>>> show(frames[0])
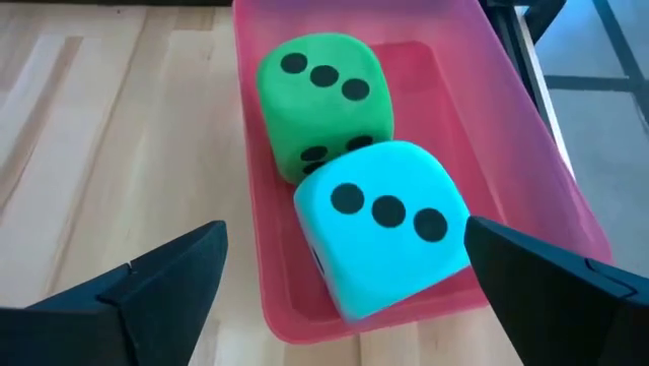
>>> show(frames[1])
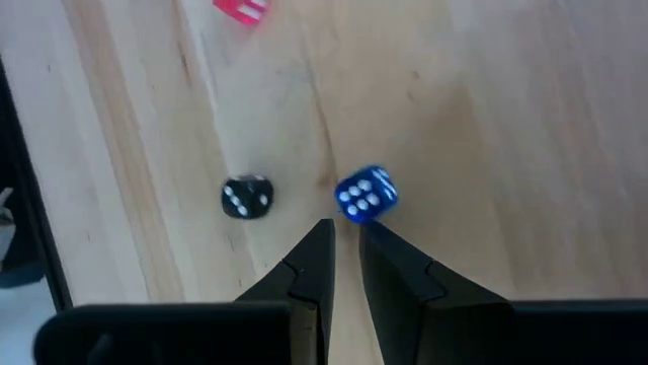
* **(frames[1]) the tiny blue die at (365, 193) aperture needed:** 1.7 cm
